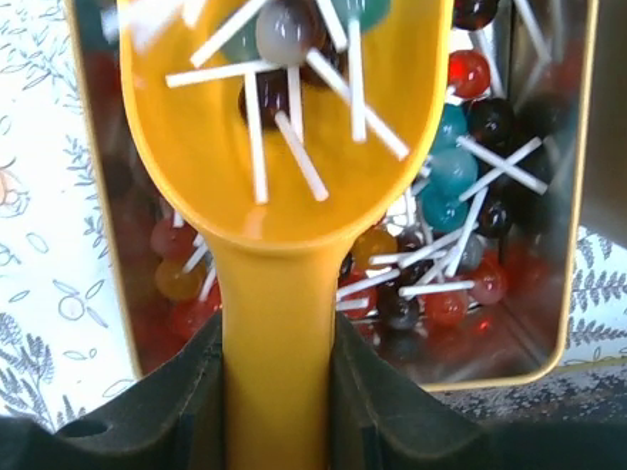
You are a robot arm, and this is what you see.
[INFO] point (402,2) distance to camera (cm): 11.0
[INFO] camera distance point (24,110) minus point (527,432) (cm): 13.6
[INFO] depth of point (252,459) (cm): 11.3
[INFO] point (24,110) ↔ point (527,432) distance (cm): 17.9
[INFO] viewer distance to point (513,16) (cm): 16.2
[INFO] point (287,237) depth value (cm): 10.3
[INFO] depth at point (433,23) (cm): 10.0
